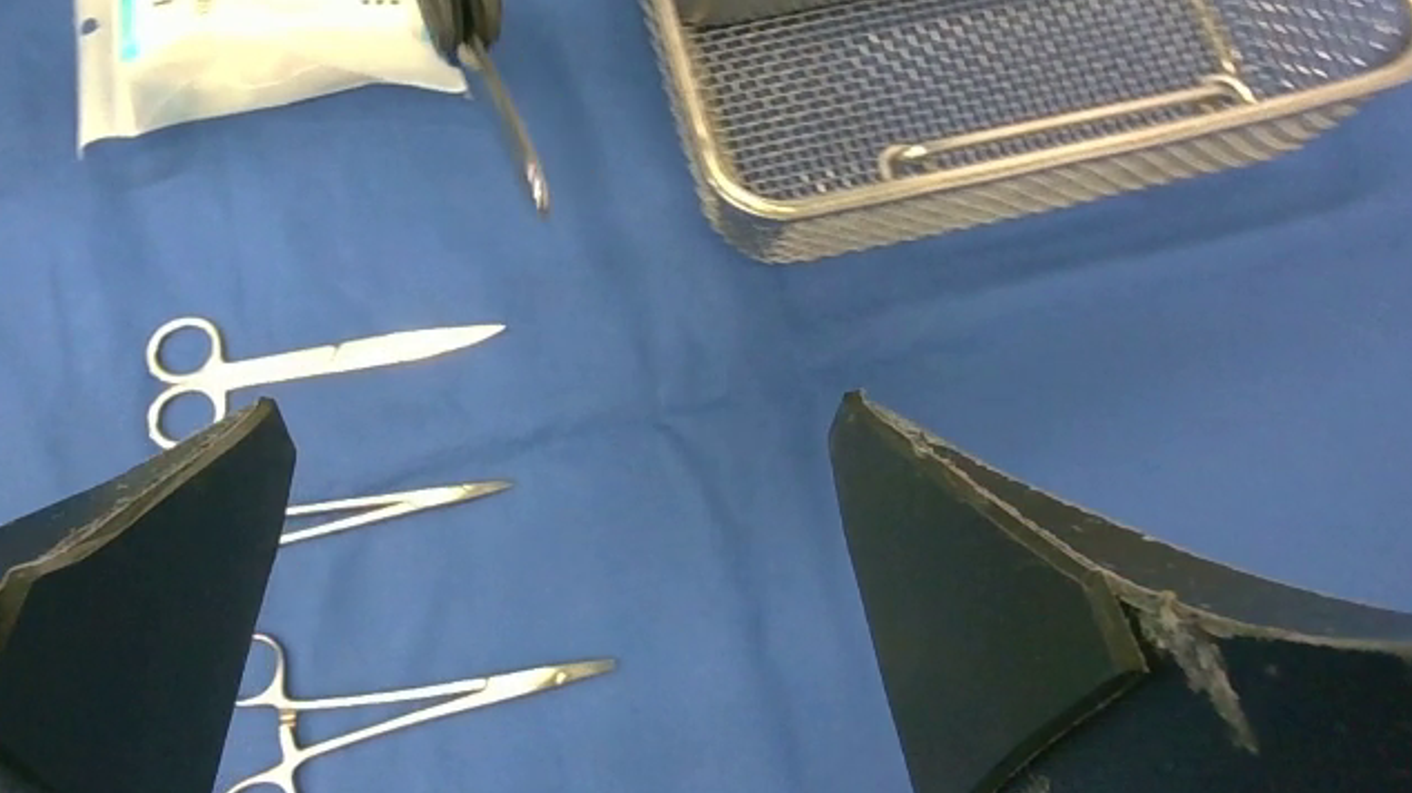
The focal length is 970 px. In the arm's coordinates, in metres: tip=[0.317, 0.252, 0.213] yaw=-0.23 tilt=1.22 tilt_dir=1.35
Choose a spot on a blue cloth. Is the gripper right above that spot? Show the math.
Blue cloth: pixel (1219, 346)
Where the gripper would land: (572, 549)
Error right in the picture ≈ 0.239 m
Error up in the picture ≈ 0.071 m
Picture right, in the arm's axes = (cos(yaw), sin(yaw)) = (cos(-0.23), sin(-0.23)) = (0.974, -0.228)
Picture up, in the arm's axes = (-sin(yaw), cos(yaw)) = (0.228, 0.974)
Move = error right * picture right + error up * picture up = 0.239 * (0.974, -0.228) + 0.071 * (0.228, 0.974) = (0.249, 0.015) m
Target = tip + move = (0.317, 0.252) + (0.249, 0.015) = (0.566, 0.267) m
Length of the move = sqrt(0.249^2 + 0.015^2) = 0.249 m
Lined up (within 0.02 m)? 0.249 >= 0.02, so no
